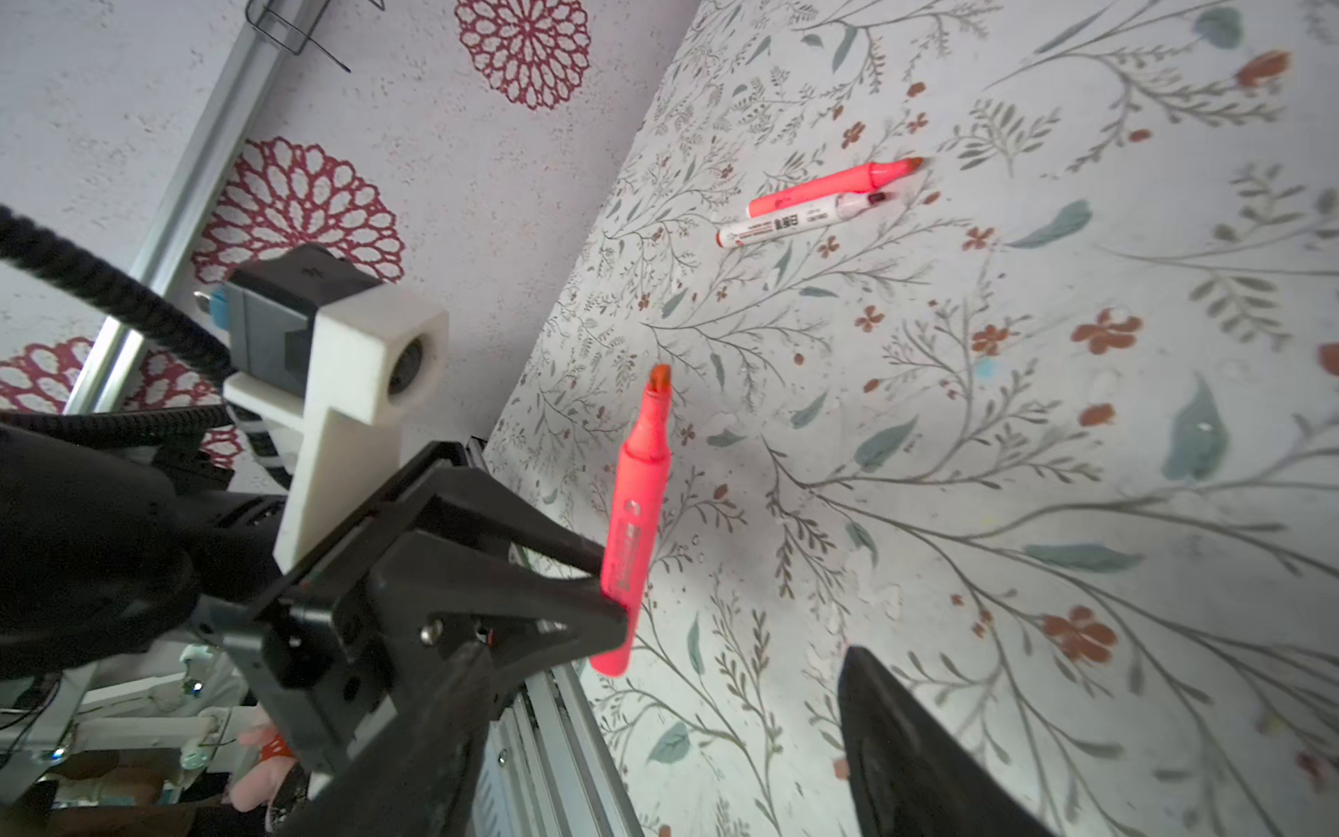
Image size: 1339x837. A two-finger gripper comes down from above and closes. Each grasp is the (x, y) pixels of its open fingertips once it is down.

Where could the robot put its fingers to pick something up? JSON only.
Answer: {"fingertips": [[784, 259], [827, 167]]}

